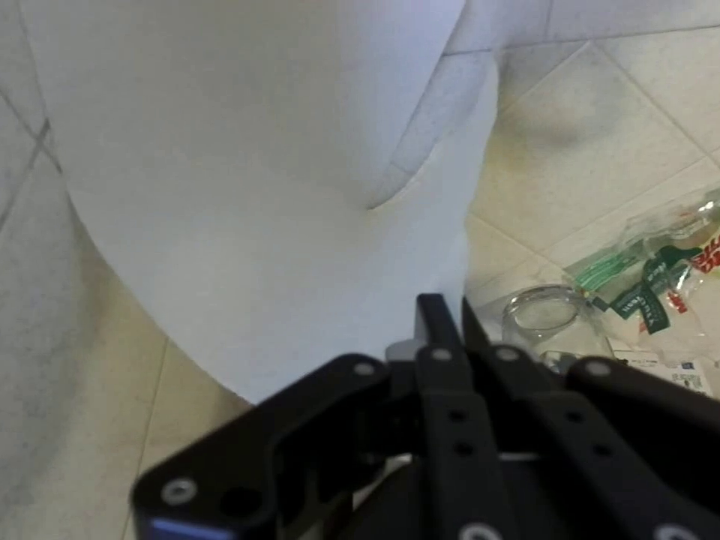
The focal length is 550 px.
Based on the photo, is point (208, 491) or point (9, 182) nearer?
point (208, 491)

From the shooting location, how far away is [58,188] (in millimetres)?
175

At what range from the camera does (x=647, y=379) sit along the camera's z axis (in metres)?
0.119

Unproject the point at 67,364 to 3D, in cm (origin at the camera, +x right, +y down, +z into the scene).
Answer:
(-9.7, 3.1, 17.8)

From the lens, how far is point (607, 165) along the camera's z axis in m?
0.296

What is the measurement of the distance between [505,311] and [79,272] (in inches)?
12.19

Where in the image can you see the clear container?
(556, 324)

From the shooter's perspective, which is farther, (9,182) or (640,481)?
(9,182)

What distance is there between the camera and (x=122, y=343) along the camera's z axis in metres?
0.214

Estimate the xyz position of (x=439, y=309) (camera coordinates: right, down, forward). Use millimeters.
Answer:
(22, 11, 156)

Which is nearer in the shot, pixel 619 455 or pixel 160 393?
pixel 619 455

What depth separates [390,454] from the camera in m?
0.127

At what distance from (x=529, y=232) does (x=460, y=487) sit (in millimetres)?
286

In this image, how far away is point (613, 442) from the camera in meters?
0.093

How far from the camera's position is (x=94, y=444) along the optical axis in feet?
0.633

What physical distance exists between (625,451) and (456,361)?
42mm

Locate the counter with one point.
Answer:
(552, 188)

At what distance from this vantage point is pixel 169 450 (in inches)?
9.95

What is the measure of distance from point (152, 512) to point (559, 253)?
0.327 metres
